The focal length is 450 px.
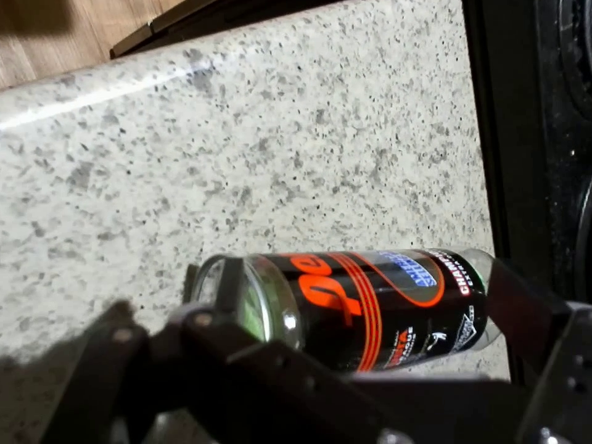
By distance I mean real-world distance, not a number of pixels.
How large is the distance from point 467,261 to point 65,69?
98.6 centimetres

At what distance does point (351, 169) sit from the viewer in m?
0.312

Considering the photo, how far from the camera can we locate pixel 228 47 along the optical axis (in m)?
0.245

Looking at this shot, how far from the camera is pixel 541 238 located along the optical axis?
40.8 centimetres

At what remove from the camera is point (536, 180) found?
38.9 centimetres

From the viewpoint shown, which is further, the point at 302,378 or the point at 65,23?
the point at 65,23

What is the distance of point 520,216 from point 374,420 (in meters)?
0.389

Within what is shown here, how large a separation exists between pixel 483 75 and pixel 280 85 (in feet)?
0.672

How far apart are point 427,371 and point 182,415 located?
0.769 ft

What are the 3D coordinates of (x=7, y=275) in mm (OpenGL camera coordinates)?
(-126, -23, -194)

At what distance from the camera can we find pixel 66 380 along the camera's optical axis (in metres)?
0.214

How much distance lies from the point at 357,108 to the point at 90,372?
256 mm

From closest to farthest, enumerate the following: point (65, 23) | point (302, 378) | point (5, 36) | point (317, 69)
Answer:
point (302, 378) < point (317, 69) < point (5, 36) < point (65, 23)

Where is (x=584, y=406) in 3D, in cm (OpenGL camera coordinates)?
(5.0, -3.2, -8.1)

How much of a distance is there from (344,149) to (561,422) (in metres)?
0.245

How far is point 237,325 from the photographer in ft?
0.375

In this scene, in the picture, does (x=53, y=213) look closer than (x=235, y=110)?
Yes

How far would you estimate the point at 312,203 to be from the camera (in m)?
0.296

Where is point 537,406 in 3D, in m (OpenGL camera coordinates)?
(0.041, -0.031, -0.079)

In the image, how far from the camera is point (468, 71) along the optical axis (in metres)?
0.380

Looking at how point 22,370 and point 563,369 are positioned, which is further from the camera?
point 22,370

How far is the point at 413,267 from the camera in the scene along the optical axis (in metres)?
0.272

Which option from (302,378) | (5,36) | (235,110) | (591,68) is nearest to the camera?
(302,378)
